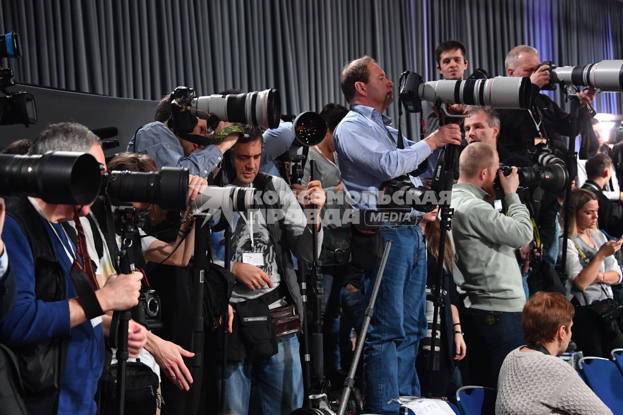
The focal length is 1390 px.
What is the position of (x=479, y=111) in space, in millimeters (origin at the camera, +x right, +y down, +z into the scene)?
(829, -477, 6890)

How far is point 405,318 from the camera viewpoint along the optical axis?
18.6 feet

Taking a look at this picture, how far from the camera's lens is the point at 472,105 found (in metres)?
5.88

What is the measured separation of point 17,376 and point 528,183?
4004mm

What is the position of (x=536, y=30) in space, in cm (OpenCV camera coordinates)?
(236, -186, 1463)

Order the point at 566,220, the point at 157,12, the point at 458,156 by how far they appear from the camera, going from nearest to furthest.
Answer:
the point at 458,156
the point at 566,220
the point at 157,12

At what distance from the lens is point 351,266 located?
573 centimetres

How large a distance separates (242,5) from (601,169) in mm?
2606

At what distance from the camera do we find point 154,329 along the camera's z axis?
12.5 feet

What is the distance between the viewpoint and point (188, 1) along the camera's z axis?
879cm

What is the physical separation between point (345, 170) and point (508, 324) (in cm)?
96

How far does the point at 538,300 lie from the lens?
5.09 meters

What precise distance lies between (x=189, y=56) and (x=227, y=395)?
429 centimetres

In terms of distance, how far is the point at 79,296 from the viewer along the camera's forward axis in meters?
3.10

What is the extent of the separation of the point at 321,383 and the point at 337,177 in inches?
82.6

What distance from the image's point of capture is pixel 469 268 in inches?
241

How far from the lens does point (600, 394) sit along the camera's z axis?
19.3 feet

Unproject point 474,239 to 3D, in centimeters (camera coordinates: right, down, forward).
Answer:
(71, 14, 607)

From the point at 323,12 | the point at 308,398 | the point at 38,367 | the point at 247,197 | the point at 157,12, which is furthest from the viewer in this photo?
the point at 323,12

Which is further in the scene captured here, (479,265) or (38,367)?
(479,265)

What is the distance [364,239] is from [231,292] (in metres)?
1.00

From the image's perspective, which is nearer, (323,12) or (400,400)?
(400,400)
